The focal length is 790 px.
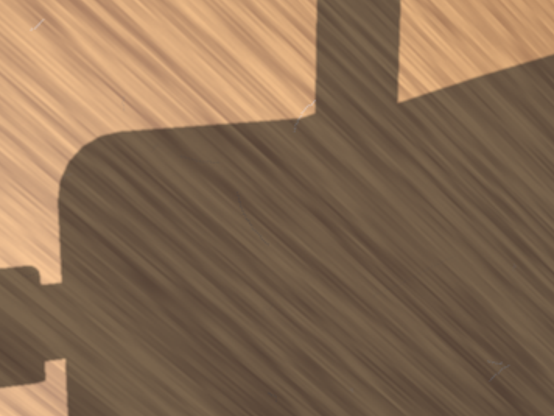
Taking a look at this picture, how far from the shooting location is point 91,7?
13.3 cm

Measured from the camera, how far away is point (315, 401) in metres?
0.146

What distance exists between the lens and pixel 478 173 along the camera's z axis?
0.480ft

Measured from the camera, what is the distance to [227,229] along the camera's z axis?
14.0 centimetres

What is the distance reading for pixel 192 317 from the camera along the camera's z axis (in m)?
0.141

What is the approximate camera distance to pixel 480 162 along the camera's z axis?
5.75 inches

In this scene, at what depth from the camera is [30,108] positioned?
5.25 inches

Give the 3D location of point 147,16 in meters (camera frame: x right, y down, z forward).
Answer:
(-0.022, -0.032, 0.135)

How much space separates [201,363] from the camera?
0.465ft

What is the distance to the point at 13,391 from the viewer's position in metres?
0.137
